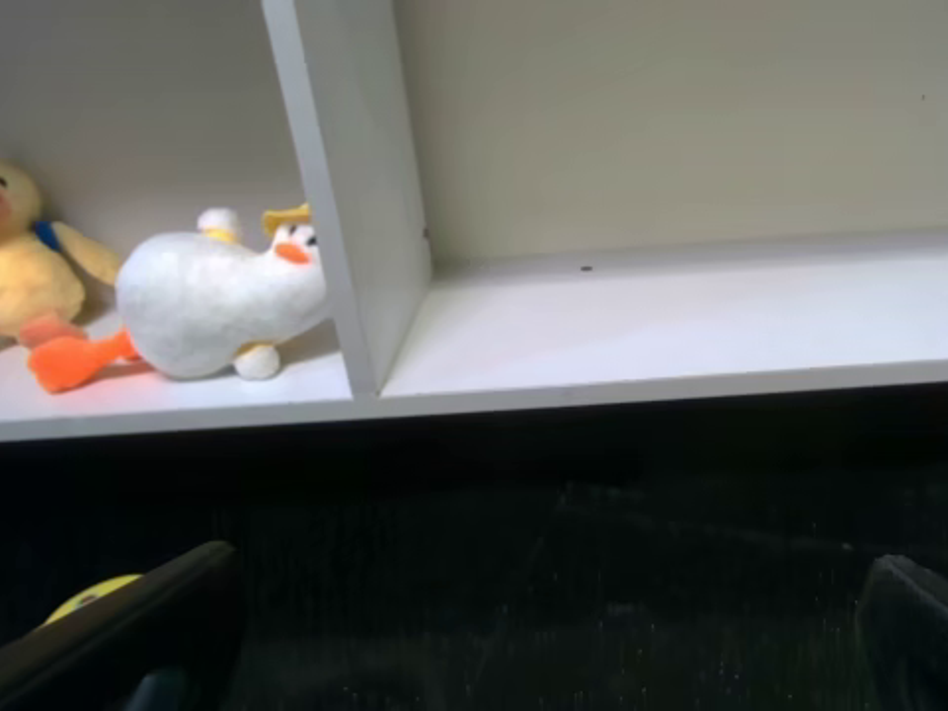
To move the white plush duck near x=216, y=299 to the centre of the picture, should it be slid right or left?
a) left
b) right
b)
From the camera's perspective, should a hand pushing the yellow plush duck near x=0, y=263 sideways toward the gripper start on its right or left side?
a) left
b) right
a)
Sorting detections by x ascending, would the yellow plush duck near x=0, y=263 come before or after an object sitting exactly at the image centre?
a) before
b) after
a)
